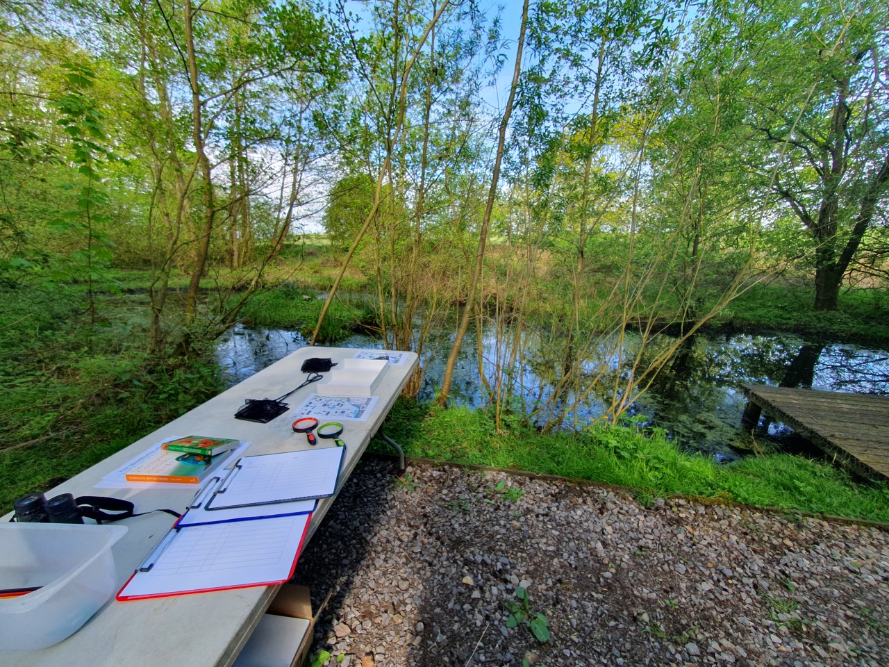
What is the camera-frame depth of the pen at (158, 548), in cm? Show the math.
Opposite edges: (177, 528), (141, 572)
Actual size across the line of sight ≈ 13.1 cm
Size in the image = sqrt((177 - 141)^2 + (572 - 528)^2) = 57 px
Focal length ≈ 330 px
Distance from the camera = focal length * actual size / size in the image = 330 * 13.1 / 57 = 75.8 cm
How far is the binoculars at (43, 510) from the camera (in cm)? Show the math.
Opposite edges: (13, 507), (80, 508)
Actual size across the line of sight ≈ 14.5 cm
Size in the image = sqrt((80 - 13)^2 + (508 - 507)^2) = 67 px
Distance from the camera = focal length * actual size / size in the image = 330 * 14.5 / 67 = 71.4 cm
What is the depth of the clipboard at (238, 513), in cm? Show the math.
Opposite edges: (181, 518), (316, 504)
Actual size across the line of sight ≈ 36.4 cm
Size in the image = sqrt((316 - 181)^2 + (518 - 504)^2) = 136 px
Distance from the camera = focal length * actual size / size in the image = 330 * 36.4 / 136 = 88.3 cm
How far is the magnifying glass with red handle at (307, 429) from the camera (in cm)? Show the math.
Opposite edges: (311, 417), (311, 444)
Actual size across the line of sight ≈ 11.3 cm
Size in the image = 444 - 417 = 27 px
Distance from the camera = focal length * actual size / size in the image = 330 * 11.3 / 27 = 138.1 cm
